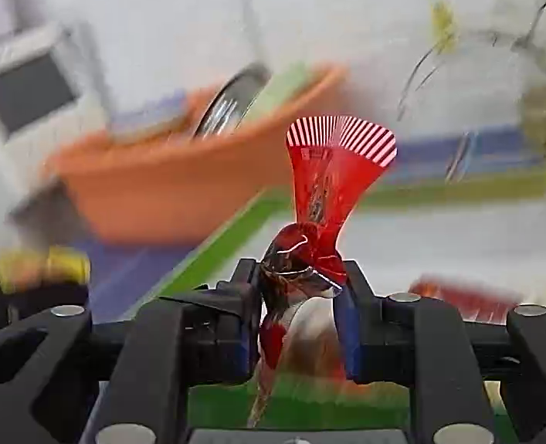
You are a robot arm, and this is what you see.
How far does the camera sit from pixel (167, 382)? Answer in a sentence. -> That's 7.3 cm.
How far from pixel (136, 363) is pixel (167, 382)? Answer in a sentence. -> The distance is about 0.7 cm.
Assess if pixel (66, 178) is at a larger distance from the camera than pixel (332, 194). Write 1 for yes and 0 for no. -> 1
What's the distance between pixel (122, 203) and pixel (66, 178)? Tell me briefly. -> About 7.9 cm, straight-line.
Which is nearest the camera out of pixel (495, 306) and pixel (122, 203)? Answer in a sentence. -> Pixel (495, 306) is closest.
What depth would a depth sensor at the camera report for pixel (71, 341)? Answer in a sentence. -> It's about 8.3 cm away.
